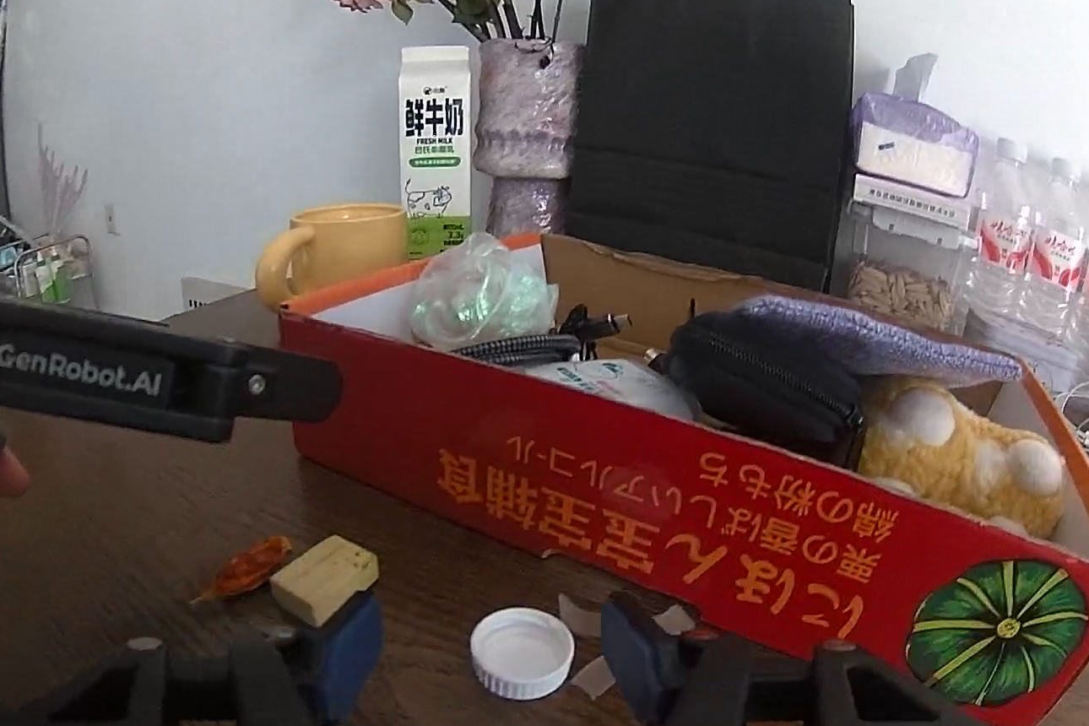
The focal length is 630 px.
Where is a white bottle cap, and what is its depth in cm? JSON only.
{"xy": [518, 649], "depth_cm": 17.6}
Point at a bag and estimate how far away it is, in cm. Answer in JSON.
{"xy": [786, 398], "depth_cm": 18.6}
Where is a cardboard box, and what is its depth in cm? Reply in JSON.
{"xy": [790, 554], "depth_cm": 16.6}
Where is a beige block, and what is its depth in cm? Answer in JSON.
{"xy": [312, 587], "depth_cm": 19.1}
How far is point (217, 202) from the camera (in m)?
1.06
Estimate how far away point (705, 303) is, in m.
0.37
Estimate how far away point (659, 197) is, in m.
0.53
